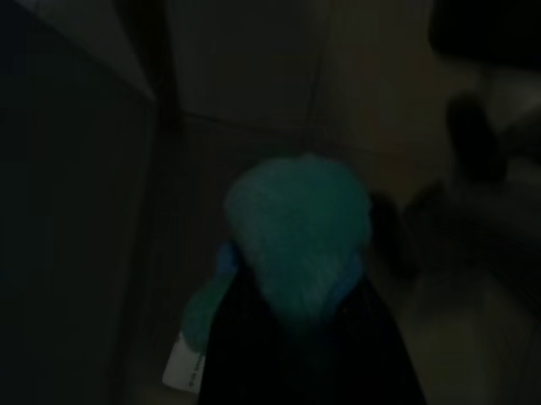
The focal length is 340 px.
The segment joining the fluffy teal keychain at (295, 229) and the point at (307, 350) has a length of 2.6 cm.
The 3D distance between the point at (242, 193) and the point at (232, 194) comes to 0.5 cm.
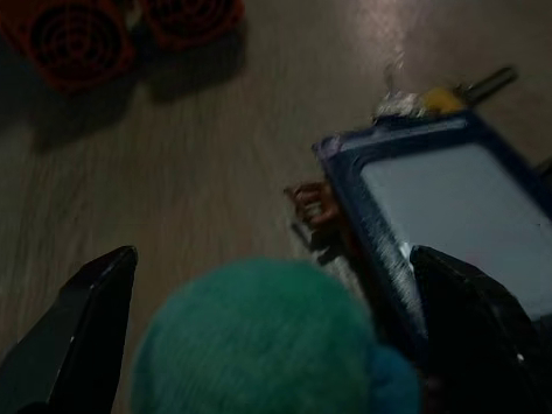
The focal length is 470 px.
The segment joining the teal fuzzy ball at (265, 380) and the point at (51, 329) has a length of 4.5 cm.
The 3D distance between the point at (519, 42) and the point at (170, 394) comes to 23.8 cm.
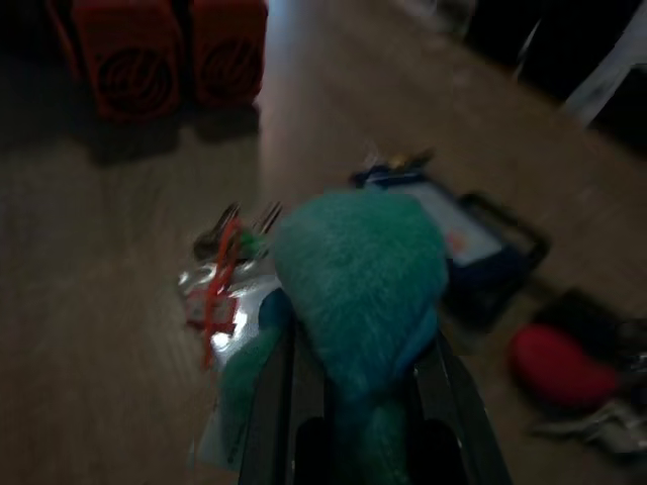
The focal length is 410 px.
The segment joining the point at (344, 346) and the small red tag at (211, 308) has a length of 14.8 cm.
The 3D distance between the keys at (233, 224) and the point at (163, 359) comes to 9.2 cm.
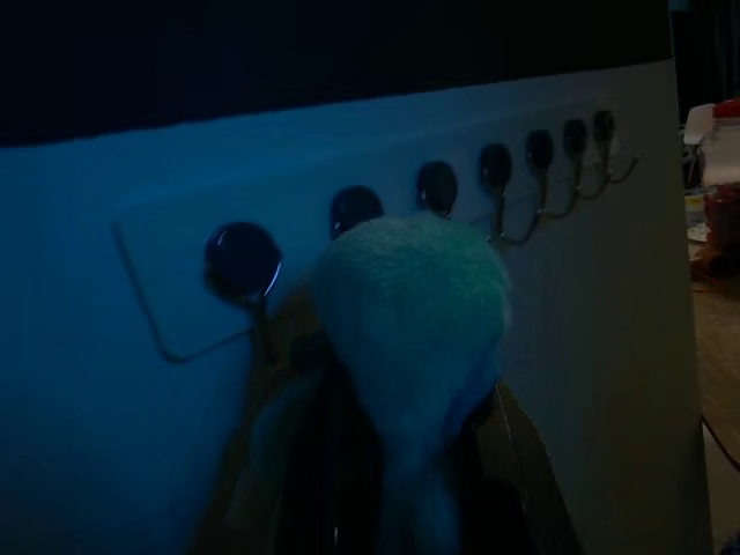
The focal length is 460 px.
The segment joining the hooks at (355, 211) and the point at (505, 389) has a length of 7.5 cm.
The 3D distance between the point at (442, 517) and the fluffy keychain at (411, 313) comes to 3.0 cm.
